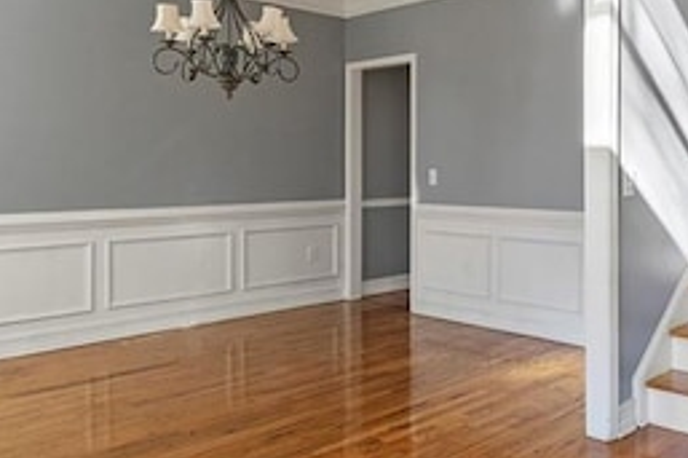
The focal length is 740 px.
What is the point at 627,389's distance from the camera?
10.9 feet

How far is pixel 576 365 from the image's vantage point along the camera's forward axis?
455 centimetres

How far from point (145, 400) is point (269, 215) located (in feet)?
8.37

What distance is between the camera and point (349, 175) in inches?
283

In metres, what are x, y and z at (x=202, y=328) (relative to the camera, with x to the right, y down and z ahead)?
(-1.01, 0.75, 6.32)

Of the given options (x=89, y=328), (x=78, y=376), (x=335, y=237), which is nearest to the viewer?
(x=78, y=376)

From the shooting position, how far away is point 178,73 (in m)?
6.22

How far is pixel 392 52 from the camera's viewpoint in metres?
6.57

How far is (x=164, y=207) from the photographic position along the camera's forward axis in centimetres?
630

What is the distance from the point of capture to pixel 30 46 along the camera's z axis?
5.68 m

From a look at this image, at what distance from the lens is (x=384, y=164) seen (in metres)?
7.53

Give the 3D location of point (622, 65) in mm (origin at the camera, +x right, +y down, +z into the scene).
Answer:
(1290, -759, 3207)

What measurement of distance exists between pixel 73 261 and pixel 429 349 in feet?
8.56

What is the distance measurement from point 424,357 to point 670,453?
2.12m

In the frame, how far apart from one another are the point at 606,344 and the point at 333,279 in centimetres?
414

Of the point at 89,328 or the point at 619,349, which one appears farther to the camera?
the point at 89,328

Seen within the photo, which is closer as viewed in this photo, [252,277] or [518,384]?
[518,384]

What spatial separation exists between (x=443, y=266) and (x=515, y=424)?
2.71 metres

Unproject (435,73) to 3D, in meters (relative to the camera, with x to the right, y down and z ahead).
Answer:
(0.79, -1.31, 6.15)

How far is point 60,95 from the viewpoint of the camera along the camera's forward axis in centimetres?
581

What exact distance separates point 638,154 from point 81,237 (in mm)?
4129

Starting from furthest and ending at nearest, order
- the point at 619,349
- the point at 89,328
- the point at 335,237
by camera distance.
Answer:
the point at 335,237, the point at 89,328, the point at 619,349

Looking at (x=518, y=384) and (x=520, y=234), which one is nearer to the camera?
(x=518, y=384)
